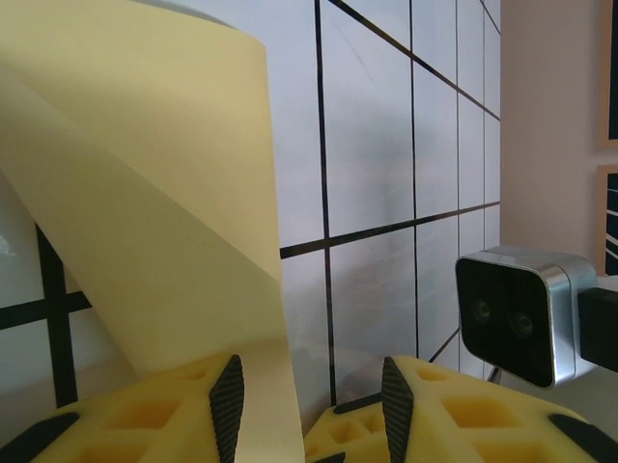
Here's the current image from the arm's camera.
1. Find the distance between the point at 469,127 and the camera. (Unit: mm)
342 mm
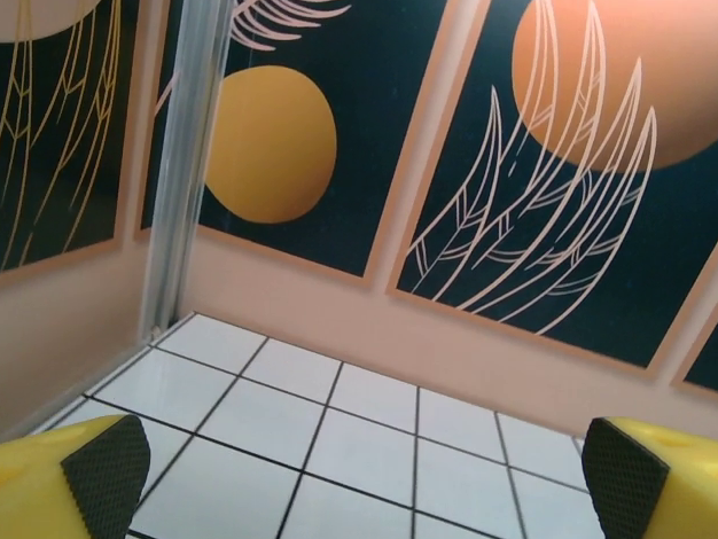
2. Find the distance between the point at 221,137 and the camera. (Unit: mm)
524 mm
